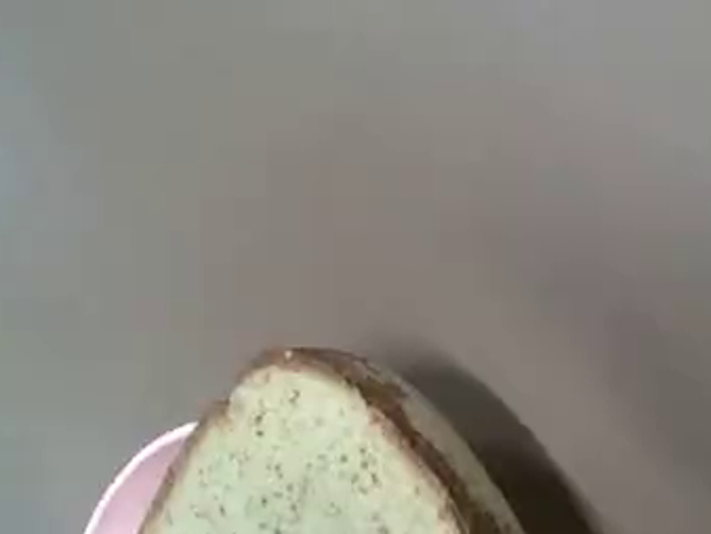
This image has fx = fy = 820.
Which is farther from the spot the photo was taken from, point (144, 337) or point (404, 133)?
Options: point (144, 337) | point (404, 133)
point (144, 337)

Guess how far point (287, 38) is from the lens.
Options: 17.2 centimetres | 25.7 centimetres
25.7 centimetres

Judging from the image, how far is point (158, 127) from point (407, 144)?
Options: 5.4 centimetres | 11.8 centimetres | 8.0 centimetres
11.8 centimetres

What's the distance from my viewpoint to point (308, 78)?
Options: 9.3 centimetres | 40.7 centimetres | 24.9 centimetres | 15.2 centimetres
24.9 centimetres

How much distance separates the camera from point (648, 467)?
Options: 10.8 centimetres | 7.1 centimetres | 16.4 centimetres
16.4 centimetres

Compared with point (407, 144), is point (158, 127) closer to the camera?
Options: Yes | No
No

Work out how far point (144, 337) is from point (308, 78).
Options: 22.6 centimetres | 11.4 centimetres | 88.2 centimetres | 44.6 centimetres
11.4 centimetres

